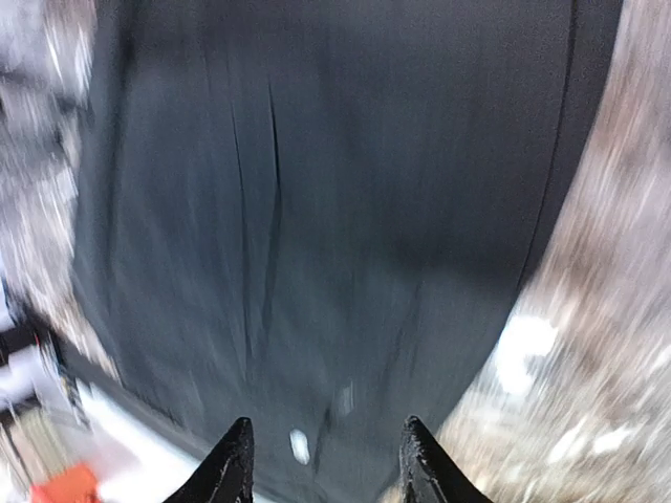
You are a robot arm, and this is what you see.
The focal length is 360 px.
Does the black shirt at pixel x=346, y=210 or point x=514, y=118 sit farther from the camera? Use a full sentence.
Seen from the camera, of the black shirt at pixel x=346, y=210 and point x=514, y=118 the further one is the black shirt at pixel x=346, y=210.
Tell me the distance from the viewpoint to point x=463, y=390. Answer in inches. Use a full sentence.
In camera coordinates, point x=463, y=390 has a depth of 6.1in.
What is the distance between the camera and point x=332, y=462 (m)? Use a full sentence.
From the lens, point x=332, y=462 is about 0.203m away.
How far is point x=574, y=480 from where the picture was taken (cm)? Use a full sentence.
Point x=574, y=480 appears at a camera distance of 14.0cm.
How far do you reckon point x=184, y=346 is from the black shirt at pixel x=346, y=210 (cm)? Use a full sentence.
The distance separating point x=184, y=346 and the black shirt at pixel x=346, y=210 is roughly 16.8cm.
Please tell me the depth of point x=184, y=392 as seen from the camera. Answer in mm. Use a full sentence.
The distance between the lens and point x=184, y=392 is 261mm.
